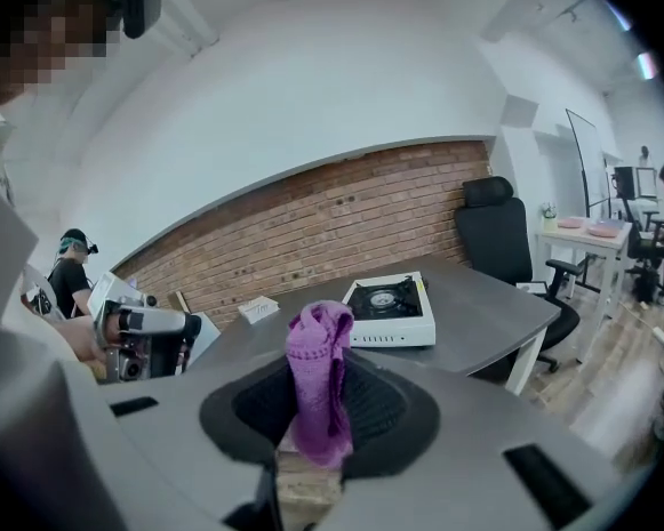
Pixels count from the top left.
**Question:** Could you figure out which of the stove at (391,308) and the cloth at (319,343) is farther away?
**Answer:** The stove

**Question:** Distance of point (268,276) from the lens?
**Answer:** About 42.6in

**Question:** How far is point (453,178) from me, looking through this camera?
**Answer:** About 36.6in

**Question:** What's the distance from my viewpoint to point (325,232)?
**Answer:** About 40.1in

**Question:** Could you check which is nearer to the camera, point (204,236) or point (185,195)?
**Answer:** Point (185,195)

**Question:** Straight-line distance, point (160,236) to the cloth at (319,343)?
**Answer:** About 63.1in

